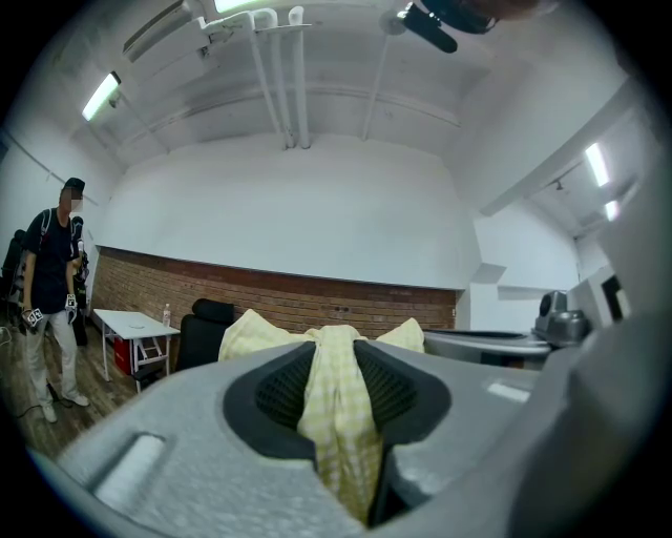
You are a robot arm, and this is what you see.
- What's the distance from my viewpoint to the surface at <269, 236>?
- about 1.24 meters
- From the surface at <394, 264>, how far is the surface at <317, 228>?
- about 0.69 meters
- I'd like to know the distance between the surface at <348, 291> and the surface at <360, 219>.
- about 0.63 meters
- Say the depth of the surface at <348, 125>.
- about 1.46 meters
